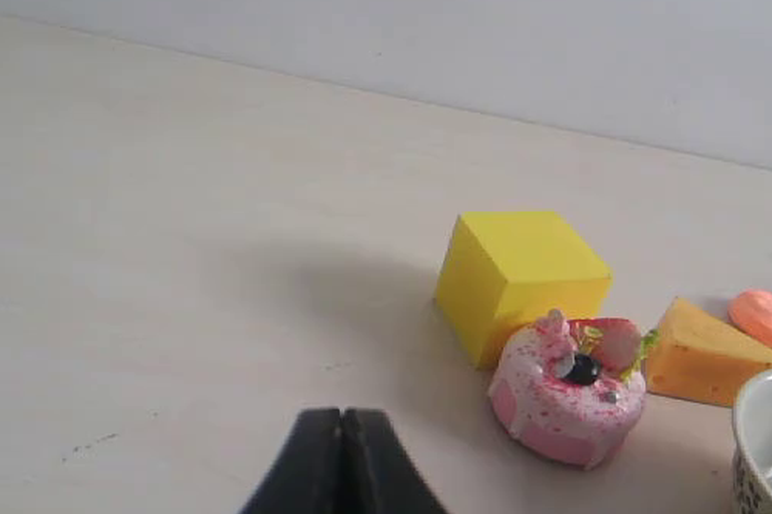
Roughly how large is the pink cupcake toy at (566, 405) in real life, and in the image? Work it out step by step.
True span: about 6.5 cm
Endpoints: (559, 462), (577, 319)
Span in pixels = sqrt((577 - 559)^2 + (462 - 319)^2) = 144 px
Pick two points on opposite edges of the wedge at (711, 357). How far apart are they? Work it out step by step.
True span: about 4.6 cm
Endpoints: (688, 400), (730, 324)
Span in pixels = sqrt((730 - 688)^2 + (400 - 324)^2) = 87 px
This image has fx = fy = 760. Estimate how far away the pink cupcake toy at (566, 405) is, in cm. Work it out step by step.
Depth = focal length * true span / span in pixels = 760 * 6.5 / 144 = 34.3 cm
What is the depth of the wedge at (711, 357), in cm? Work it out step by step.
Depth = focal length * true span / span in pixels = 760 * 4.6 / 87 = 40.2 cm
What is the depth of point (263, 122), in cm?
59.5
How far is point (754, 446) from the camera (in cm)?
34.3
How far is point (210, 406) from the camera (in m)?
0.35
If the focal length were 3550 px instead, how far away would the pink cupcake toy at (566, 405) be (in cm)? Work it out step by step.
Depth = focal length * true span / span in pixels = 3550 * 6.5 / 144 = 160.2 cm
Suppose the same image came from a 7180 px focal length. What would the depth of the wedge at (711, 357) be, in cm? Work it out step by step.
Depth = focal length * true span / span in pixels = 7180 * 4.6 / 87 = 379.6 cm
